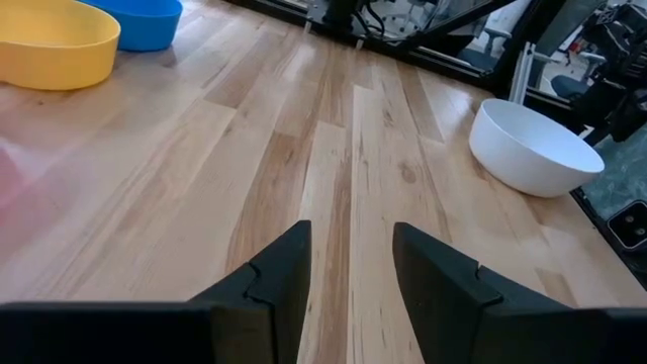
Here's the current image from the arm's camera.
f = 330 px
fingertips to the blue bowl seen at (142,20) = 38.0 cm
